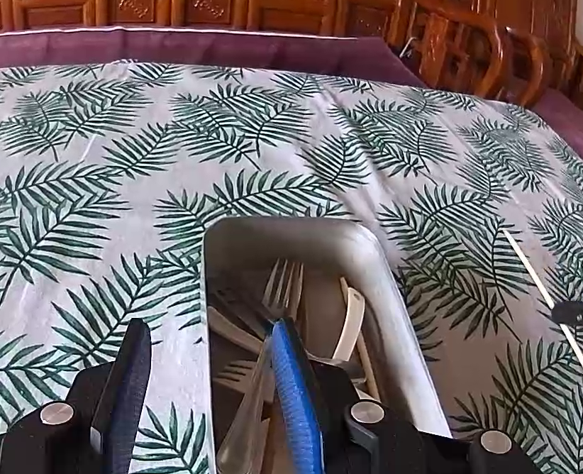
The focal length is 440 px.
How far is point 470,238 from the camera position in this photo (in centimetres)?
41.8

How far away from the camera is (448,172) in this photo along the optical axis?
0.509 metres

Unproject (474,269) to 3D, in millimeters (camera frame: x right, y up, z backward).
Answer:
(173, -31, -385)

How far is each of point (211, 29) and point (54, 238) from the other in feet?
3.185

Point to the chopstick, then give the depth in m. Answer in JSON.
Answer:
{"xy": [537, 279], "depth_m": 0.393}

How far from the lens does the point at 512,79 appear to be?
35.67 inches

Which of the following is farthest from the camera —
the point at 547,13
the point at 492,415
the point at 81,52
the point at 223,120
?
the point at 547,13

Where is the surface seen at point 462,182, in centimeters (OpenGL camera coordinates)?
(20.6, 6.2, -49.3)

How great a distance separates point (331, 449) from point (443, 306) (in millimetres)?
291

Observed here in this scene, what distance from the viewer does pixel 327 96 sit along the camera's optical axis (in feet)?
1.952

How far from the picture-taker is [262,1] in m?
1.129

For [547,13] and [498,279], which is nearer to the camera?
[498,279]

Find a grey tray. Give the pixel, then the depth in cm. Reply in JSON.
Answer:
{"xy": [386, 280], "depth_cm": 28.4}

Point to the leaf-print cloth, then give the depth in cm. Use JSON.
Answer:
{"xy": [0, 201], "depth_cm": 33.0}

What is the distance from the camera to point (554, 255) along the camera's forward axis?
16.88 inches

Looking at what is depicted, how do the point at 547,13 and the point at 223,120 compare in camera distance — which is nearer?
the point at 223,120

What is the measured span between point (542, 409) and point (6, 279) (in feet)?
1.390

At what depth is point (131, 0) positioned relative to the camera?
41.34 inches

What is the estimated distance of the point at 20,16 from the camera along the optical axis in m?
0.982

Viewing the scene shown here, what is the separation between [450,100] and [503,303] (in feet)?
1.479
